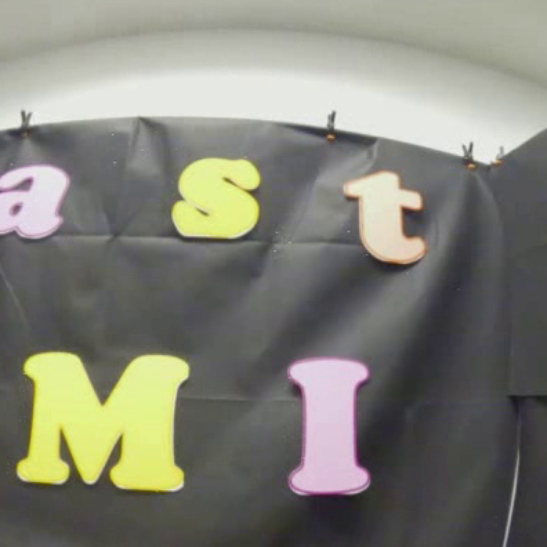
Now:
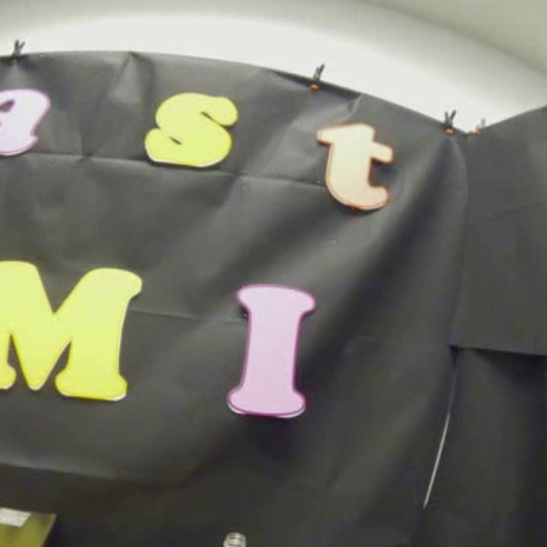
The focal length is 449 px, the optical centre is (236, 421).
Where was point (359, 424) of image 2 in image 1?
[428, 490]
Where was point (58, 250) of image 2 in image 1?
[99, 338]
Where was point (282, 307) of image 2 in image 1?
[336, 380]
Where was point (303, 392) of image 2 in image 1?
[366, 467]
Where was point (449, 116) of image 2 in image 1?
[467, 149]
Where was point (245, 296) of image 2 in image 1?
[296, 372]
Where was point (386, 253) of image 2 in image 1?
[432, 308]
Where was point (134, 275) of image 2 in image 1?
[180, 360]
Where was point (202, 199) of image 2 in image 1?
[239, 272]
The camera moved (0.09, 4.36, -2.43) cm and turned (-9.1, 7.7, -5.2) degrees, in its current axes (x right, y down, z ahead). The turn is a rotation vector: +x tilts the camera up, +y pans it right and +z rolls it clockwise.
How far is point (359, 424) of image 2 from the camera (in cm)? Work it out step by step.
Same point in image 1: (428, 490)
Lens distortion: too large to triangulate
Depth: about 99.3 cm
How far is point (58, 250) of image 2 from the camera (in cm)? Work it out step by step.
Same point in image 1: (99, 338)
Lens distortion: too large to triangulate
Depth: about 82.2 cm
